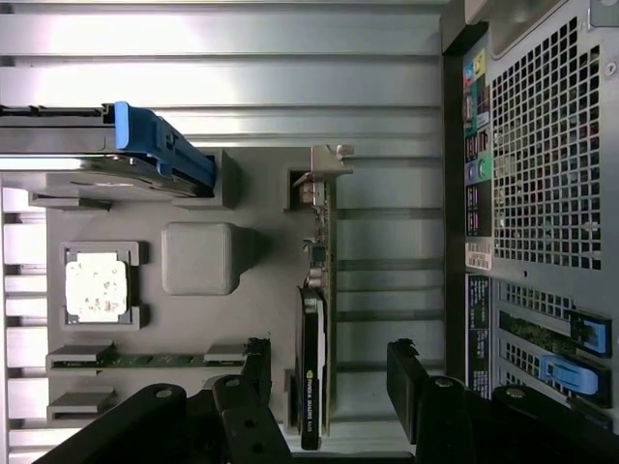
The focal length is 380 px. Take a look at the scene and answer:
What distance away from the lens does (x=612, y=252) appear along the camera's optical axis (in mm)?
148

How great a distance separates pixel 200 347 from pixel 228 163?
139mm

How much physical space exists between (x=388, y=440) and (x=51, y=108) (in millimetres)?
303

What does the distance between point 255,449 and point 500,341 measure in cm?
24.7

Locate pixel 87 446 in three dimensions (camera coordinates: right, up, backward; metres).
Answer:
(-0.044, -0.042, -0.076)

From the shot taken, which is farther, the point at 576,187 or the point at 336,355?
the point at 336,355

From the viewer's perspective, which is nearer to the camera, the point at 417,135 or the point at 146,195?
the point at 146,195

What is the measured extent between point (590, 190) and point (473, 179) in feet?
0.36

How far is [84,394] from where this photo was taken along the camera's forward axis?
0.918 ft

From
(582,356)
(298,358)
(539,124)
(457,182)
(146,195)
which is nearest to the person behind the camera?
(582,356)

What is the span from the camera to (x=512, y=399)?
95 mm

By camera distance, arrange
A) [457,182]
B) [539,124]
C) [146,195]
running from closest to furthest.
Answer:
[539,124] < [146,195] < [457,182]

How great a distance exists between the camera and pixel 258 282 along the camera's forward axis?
289 millimetres

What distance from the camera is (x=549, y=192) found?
0.19 m

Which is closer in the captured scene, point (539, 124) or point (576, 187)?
point (576, 187)

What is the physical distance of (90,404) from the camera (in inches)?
10.41

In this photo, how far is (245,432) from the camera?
0.258ft

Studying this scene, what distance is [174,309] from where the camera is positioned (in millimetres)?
287

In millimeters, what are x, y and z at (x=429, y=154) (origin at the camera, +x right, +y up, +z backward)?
(94, 64, -293)

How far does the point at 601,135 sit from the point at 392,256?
0.532ft

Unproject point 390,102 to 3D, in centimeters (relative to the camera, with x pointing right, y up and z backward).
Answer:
(6.3, 10.3, -29.2)

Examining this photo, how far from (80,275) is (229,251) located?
18.0 cm

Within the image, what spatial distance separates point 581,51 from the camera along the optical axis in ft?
0.53
